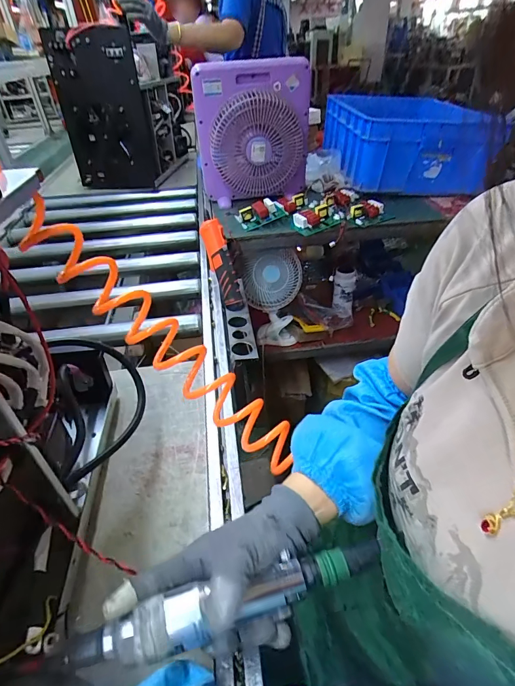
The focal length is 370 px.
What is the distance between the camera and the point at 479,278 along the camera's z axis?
0.781 ft

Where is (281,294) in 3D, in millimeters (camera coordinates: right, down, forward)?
(74, -152, 1157)

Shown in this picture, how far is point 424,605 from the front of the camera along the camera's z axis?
0.756ft

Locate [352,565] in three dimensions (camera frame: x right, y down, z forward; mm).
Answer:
(79, 186, 311)

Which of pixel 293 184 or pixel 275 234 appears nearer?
pixel 275 234

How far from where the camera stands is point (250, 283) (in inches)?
43.90

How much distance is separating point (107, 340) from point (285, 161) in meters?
0.711

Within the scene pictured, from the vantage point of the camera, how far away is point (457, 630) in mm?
209

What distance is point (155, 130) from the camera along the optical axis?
1344mm

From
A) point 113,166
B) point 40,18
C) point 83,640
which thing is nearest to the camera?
point 83,640

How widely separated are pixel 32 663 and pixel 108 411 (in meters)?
0.303

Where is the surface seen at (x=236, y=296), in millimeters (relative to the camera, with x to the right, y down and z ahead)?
(-44, -99, 798)

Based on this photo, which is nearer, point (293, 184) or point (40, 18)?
point (293, 184)

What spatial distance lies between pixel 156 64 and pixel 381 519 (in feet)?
5.098

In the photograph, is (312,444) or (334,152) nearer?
(312,444)

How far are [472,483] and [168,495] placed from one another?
343 millimetres

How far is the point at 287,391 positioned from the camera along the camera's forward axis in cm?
128.7

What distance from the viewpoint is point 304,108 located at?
1.027 m

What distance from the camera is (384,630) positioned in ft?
1.275

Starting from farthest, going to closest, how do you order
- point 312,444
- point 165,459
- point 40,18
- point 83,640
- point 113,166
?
point 40,18 > point 113,166 > point 165,459 > point 312,444 > point 83,640

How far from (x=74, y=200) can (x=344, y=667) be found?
140.8cm

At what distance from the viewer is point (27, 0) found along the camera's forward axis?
172.8 cm

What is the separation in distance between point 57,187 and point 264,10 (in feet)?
3.585
